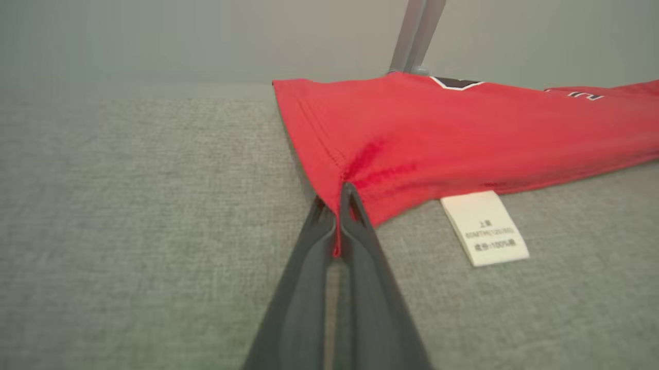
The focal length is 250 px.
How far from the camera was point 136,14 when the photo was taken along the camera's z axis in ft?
1.052

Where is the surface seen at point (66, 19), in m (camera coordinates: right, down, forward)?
(-0.344, -0.207, 0.302)

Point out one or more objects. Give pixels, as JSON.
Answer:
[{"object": "garment", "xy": [463, 133]}]

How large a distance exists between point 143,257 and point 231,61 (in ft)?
1.328

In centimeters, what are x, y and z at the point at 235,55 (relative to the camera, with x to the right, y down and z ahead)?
(-15.2, -19.8, 40.1)

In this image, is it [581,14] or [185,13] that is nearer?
[185,13]

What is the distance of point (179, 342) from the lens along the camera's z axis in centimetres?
6.7

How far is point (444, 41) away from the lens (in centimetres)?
45.1

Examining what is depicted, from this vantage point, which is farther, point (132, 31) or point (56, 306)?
point (132, 31)

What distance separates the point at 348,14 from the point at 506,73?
37.2cm

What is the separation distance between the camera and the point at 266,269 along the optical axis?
0.084 metres

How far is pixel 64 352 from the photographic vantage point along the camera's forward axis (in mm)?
59

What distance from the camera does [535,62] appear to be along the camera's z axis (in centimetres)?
51.0

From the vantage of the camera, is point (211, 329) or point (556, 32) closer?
point (211, 329)

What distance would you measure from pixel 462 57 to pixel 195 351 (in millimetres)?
577

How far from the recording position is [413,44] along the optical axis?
0.450m

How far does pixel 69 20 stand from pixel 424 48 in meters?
0.538

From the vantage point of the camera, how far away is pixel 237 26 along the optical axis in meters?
0.368
